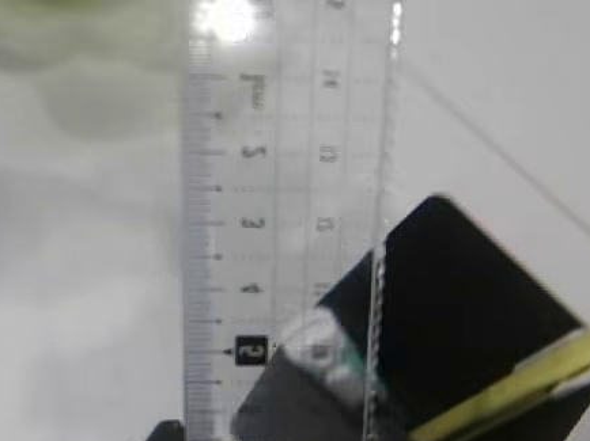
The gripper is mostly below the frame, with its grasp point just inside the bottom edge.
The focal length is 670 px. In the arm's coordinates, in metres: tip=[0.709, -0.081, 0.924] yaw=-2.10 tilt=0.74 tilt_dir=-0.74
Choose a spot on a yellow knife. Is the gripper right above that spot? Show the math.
Yellow knife: pixel (514, 394)
Where the gripper would land: (272, 439)
Gap right in the image ≈ 0.090 m
Gap up in the image ≈ 0.021 m
Image right, in the arm's axes = (cos(yaw), sin(yaw)) = (cos(-2.10), sin(-2.10)) = (-0.505, -0.863)
Image up, in the arm's axes = (-sin(yaw), cos(yaw)) = (0.863, -0.505)
Move = gap right × image right + gap up × image up = 0.090 × (-0.505, -0.863) + 0.021 × (0.863, -0.505) = (-0.027, -0.088) m
Goal = tip + move = (0.709, -0.081) + (-0.027, -0.088) = (0.682, -0.169) m
Length of the move = √((-0.027)² + (-0.088)²) = 0.092 m
Lined up (within 0.02 m)? 0.092 ≥ 0.02, so no
